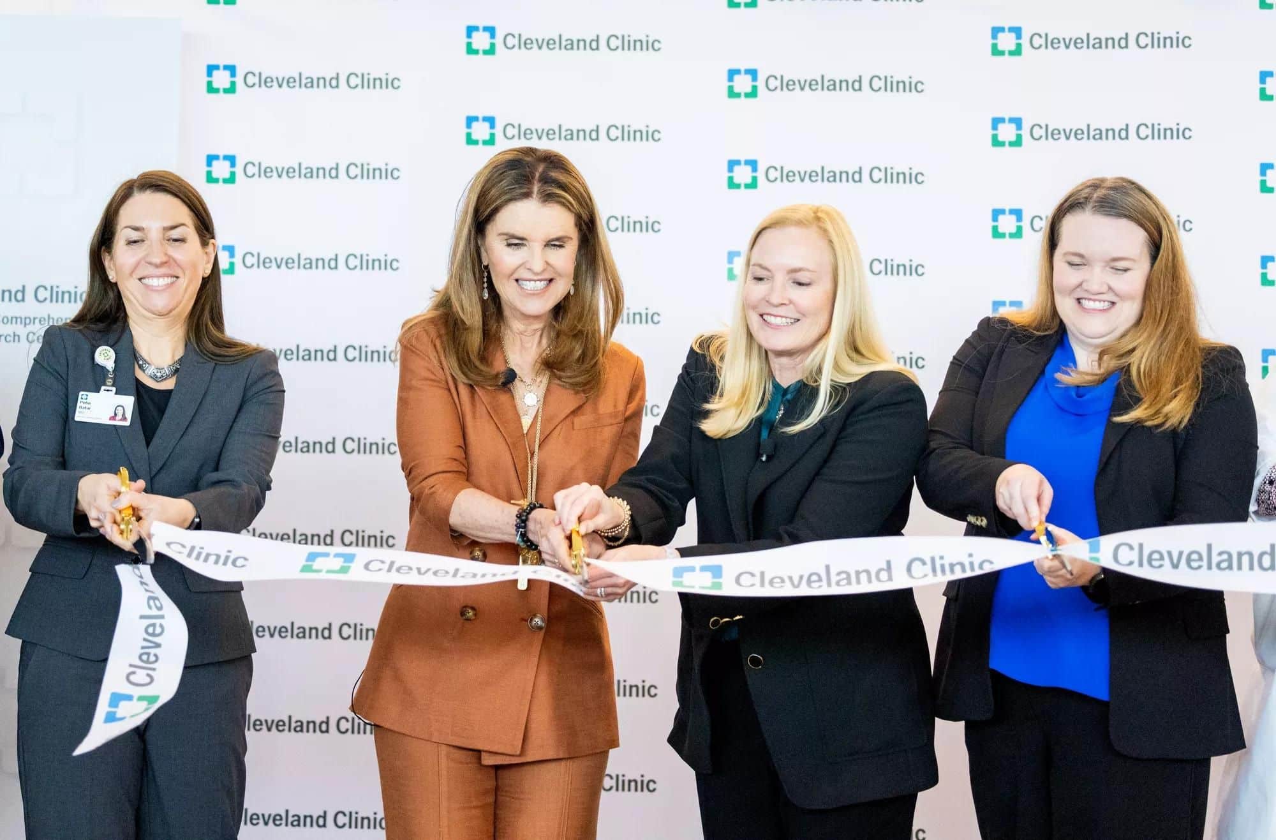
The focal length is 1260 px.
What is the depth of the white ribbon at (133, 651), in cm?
260.7
